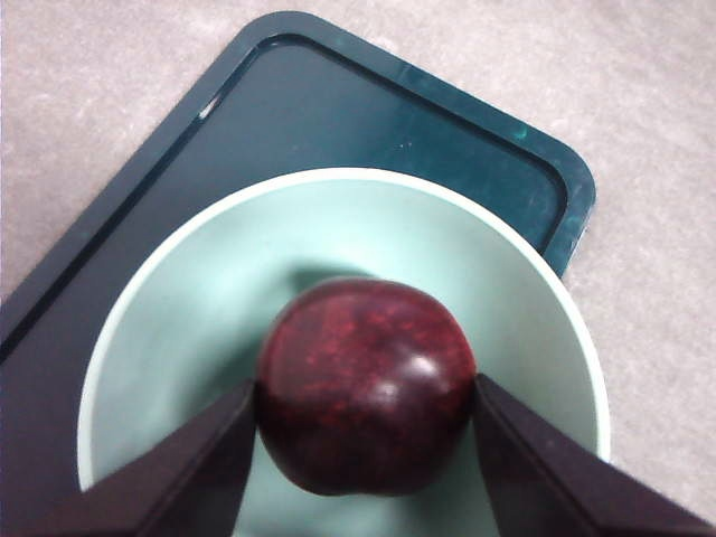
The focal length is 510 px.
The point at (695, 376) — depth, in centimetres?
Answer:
Estimated at 18.6 cm.
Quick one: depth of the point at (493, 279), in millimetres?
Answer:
Close to 148 mm.
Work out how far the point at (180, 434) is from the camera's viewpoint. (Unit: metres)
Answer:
That's 0.094 m.
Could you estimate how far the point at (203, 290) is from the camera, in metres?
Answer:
Estimated at 0.151 m.
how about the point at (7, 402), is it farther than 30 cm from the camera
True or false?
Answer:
false
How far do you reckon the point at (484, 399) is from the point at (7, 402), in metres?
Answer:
0.157 m
